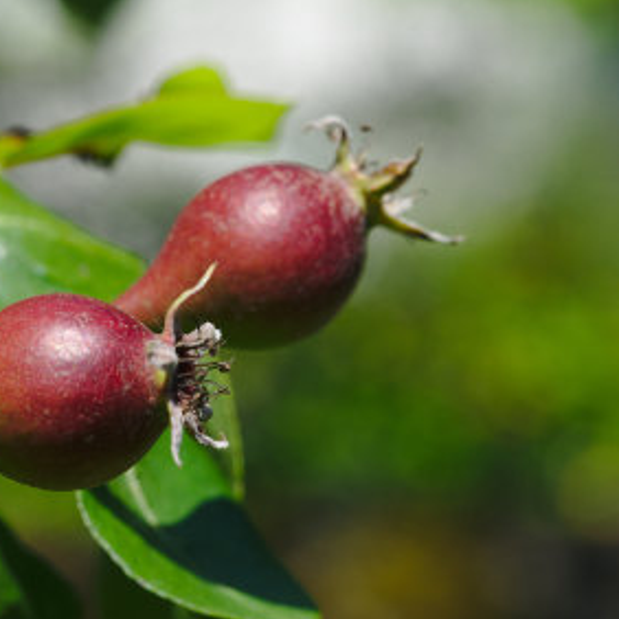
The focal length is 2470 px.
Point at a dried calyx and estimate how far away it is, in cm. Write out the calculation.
Position in the image: (192, 372)
Edge pixels: (181, 462), (205, 271)
Size in pixels = √((205 − 181)² + (462 − 271)²) = 193 px
Real size ≈ 1.7 cm
Distance from the camera = focal length × real size / size in pixels = 2470 × 1.7 / 193 = 21.8 cm
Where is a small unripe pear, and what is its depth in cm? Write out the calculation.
Position in the image: (273, 246)
Edge pixels: (132, 312), (413, 163)
Size in pixels = √((413 − 132)² + (312 − 163)²) = 318 px
Real size ≈ 3.0 cm
Distance from the camera = focal length × real size / size in pixels = 2470 × 3.0 / 318 = 23.3 cm
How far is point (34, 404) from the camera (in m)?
0.207
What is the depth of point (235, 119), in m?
0.300
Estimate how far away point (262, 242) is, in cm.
23.1
